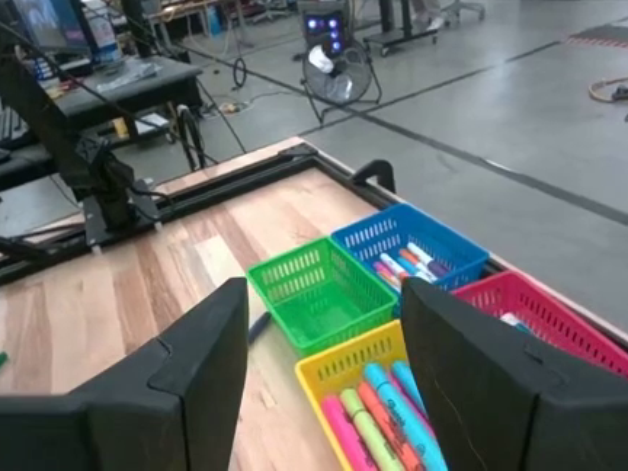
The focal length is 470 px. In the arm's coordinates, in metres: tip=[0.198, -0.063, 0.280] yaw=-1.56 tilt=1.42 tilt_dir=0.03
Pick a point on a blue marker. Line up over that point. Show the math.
Blue marker: pixel (409, 420)
Going straight down, the gripper lands: below the picture
Offset right in the picture ≈ 0.053 m
Offset up in the picture ≈ 0.155 m
Picture right, in the arm's axes = (cos(yaw), sin(yaw)) = (cos(-1.56), sin(-1.56)) = (0.011, -1.000)
Picture up, in the arm's axes = (-sin(yaw), cos(yaw)) = (1.000, 0.011)
Move = offset right × picture right + offset up × picture up = 0.053 × (0.011, -1.000) + 0.155 × (1.000, 0.011) = (0.156, -0.051) m
New position = tip + move = (0.198, -0.063) + (0.156, -0.051) = (0.354, -0.114) m
Length of the move = √(0.156² + (-0.051)²) = 0.164 m
Lined up to begin with (within 0.02 m)? 0.164 ≥ 0.02, so no
